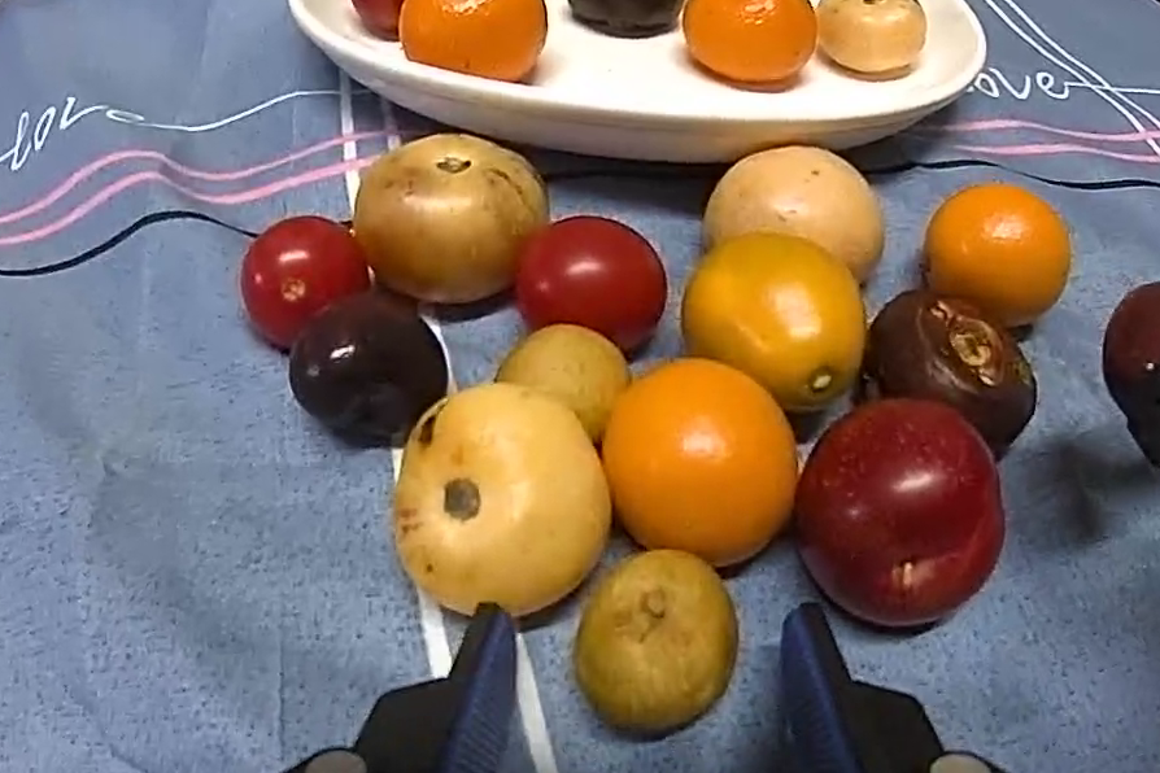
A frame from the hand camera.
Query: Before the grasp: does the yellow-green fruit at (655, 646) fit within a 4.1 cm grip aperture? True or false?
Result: True.
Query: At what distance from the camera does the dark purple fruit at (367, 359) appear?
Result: 14.4 cm.
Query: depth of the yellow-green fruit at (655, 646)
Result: 11.3 cm.
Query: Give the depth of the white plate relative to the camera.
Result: 18.1 cm.
